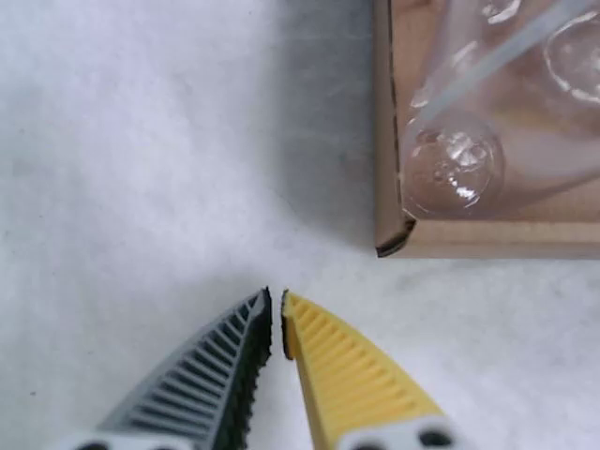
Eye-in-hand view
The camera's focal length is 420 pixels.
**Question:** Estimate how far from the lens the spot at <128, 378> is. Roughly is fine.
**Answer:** 6 in

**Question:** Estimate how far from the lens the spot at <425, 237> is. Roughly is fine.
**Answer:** 4 in

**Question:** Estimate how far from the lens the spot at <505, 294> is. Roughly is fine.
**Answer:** 6 in

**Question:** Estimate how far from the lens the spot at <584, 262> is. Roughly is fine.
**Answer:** 6 in

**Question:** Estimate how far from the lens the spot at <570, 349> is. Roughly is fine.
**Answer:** 5 in

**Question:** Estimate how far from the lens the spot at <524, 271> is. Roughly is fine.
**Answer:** 6 in

